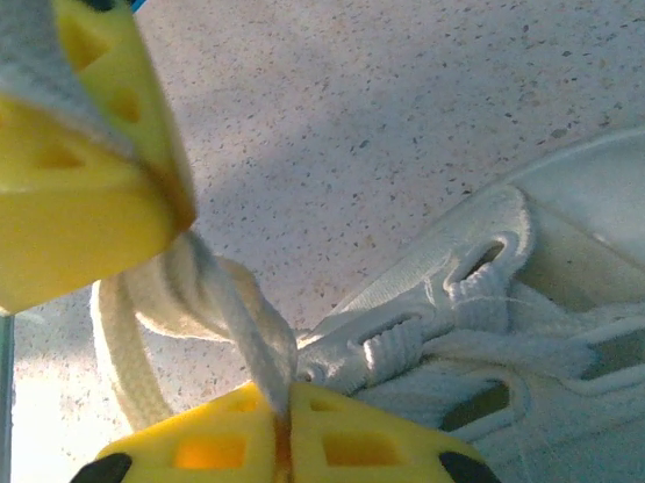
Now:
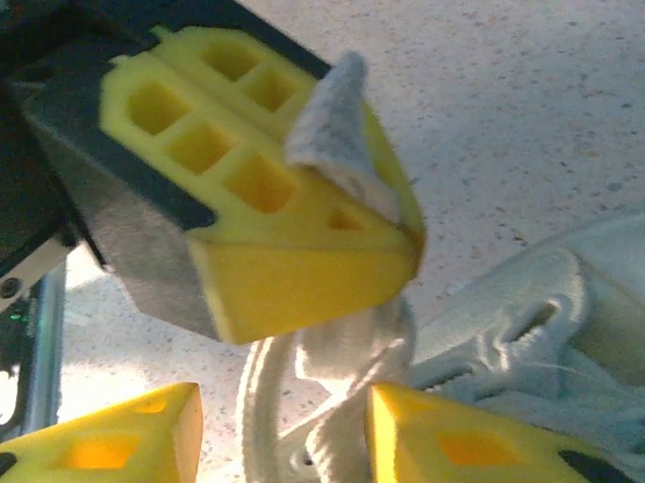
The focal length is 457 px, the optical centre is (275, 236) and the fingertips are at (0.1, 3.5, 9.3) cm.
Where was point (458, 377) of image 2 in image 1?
[406, 321]
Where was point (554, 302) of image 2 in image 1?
[501, 239]
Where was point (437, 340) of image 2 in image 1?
[388, 290]
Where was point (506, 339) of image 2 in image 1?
[454, 279]
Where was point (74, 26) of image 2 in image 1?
out of view
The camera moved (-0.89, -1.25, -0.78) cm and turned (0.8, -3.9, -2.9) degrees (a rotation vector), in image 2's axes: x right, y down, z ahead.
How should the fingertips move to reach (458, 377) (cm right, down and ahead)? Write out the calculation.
Match in image 1: (406, 321)
Lens distortion: small
With the camera's turn undone = (406, 321) rotated by (-0.8, 3.9, 2.9) degrees = (436, 337)
Shift in y = 337 − 377 = -40 px
Pixels from centre = 337 − 236 = 101 px
Depth = (focal length × move down − pixels from centre × move ahead) / shift = (457 × (-1.25) − 101 × (-0.78)) / (-40) = (-571.25 − (-78.78)) / (-40) = -492.47 / (-40) = 12.3 cm
Right of the camera = (x − centre x) × depth / focal length = (458 − 275) × 12.3 / 457 = 4.9 cm
Down from the camera = (y − centre y) × depth / focal length = (377 − 236) × 12.3 / 457 = 3.8 cm
From the fingertips = (right, down, depth) − fingertips = (4.9, 3.8, 12.3) − (0.1, 3.5, 9.3) = (4.8, 0.3, 3.0) cm
Between the fingers? no
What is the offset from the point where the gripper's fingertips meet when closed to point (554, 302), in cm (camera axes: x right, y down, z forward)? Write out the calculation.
Match in image 1: (501, 239)
Lens distortion: small
With the camera's turn undone = (501, 239) rotated by (-0.8, 3.9, 2.9) degrees = (541, 258)
Shift in y = 258 − 302 = -44 px
Pixels from centre = 258 − 236 = 22 px
Depth = (focal length × move down − pixels from centre × move ahead) / shift = (457 × (-1.25) − 22 × (-0.78)) / (-44) = (-571.25 − (-17.16)) / (-44) = -554.09 / (-44) = 12.6 cm
Right of the camera = (x − centre x) × depth / focal length = (554 − 275) × 12.6 / 457 = 7.7 cm
Down from the camera = (y − centre y) × depth / focal length = (302 − 236) × 12.6 / 457 = 1.8 cm
From the fingertips = (right, down, depth) − fingertips = (7.7, 1.8, 12.6) − (0.1, 3.5, 9.3) = (7.6, -1.7, 3.3) cm
Between the fingers? no
